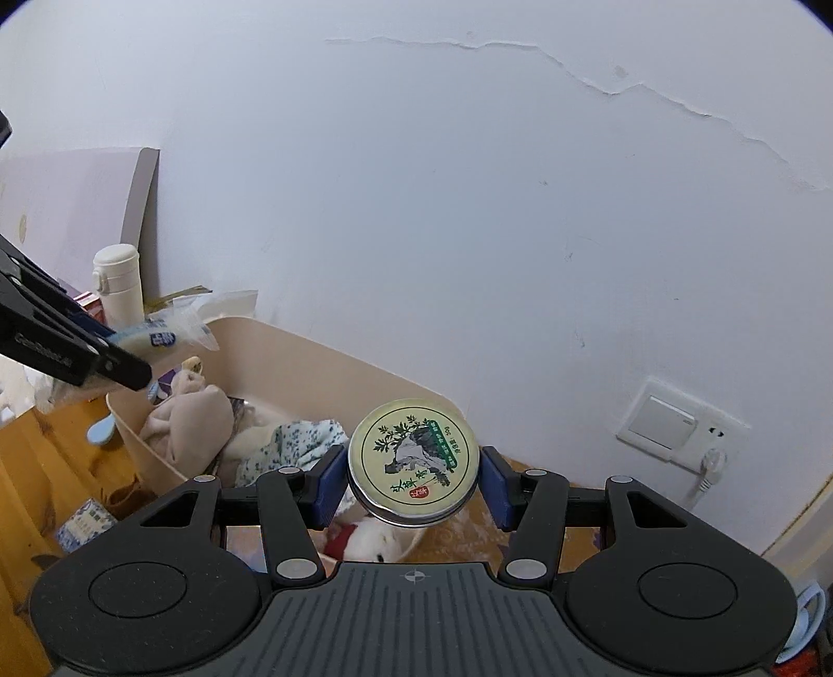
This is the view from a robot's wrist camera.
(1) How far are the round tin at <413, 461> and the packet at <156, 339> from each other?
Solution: 175 mm
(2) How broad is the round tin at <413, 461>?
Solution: 45 mm
